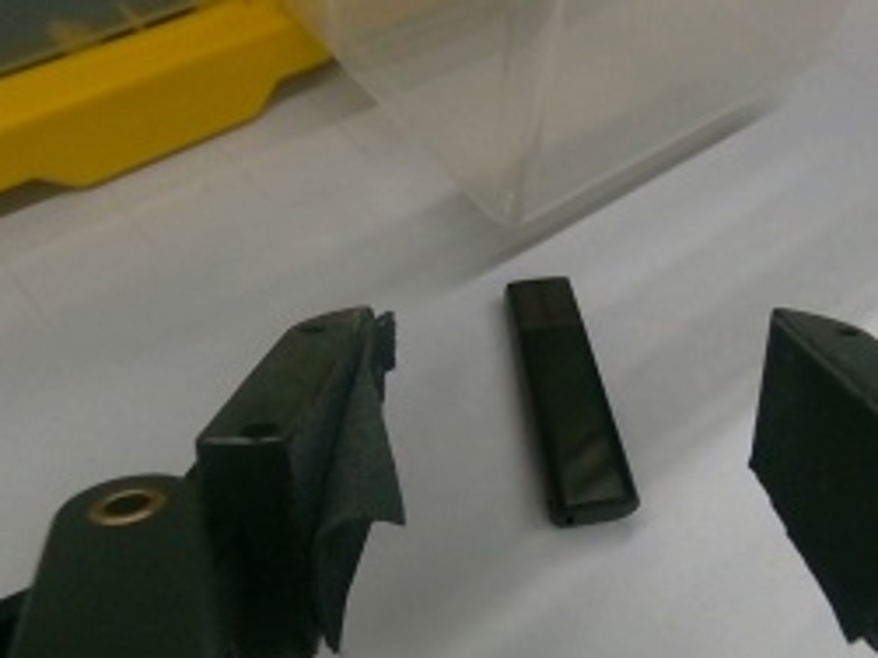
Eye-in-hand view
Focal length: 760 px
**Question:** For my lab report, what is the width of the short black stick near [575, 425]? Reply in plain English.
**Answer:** The width across the short black stick near [575, 425] works out to 0.6 inches.

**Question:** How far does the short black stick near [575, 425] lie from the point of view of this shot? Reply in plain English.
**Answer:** From where the picture was taken, the short black stick near [575, 425] is about 6.2 inches away.

